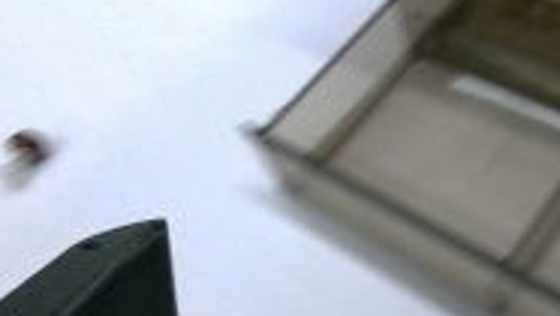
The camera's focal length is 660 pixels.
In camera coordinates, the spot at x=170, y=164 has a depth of 22.6 centimeters.
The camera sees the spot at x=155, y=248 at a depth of 8.8 centimeters.
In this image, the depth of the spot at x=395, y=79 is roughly 21.4 centimeters.
